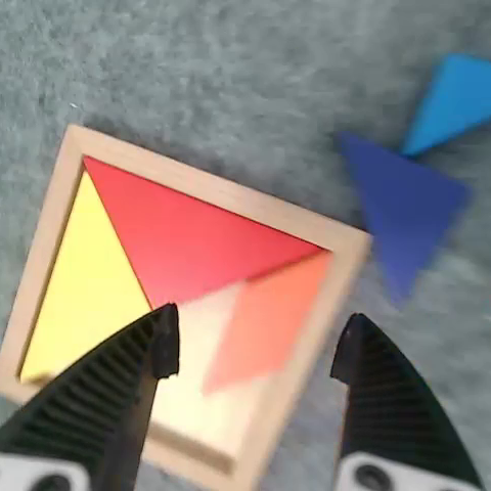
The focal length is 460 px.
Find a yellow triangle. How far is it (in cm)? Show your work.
Position in the image: (94, 297)
Opposite edges: (51, 276), (149, 306)
Size in pixels = sqrt((149 - 51)**2 + (306 - 276)**2) = 102 px
Actual size ~ 4.4 cm
Depth = focal length * actual size / size in pixels = 460 * 4.4 / 102 = 19.8 cm
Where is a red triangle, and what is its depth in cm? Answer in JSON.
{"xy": [187, 246], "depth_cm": 17.6}
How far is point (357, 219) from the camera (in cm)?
17.1
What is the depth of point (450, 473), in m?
0.076
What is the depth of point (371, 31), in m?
0.159
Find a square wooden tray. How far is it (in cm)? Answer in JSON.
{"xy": [187, 457], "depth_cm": 19.7}
